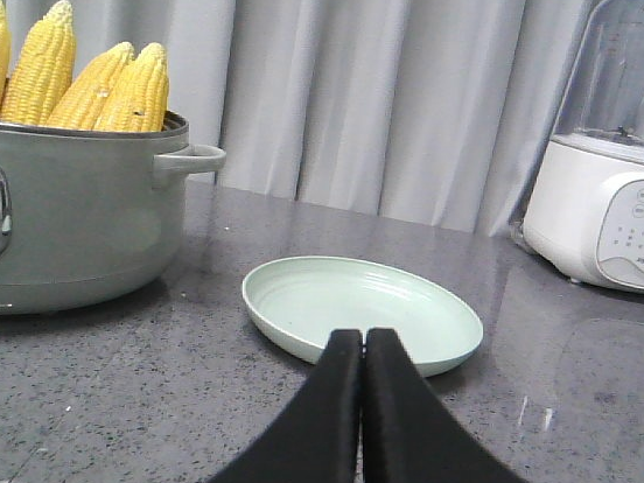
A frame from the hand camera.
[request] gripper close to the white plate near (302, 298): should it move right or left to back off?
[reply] Right
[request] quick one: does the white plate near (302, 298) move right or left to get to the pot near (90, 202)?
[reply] Left
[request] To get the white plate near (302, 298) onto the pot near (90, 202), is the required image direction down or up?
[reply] Up
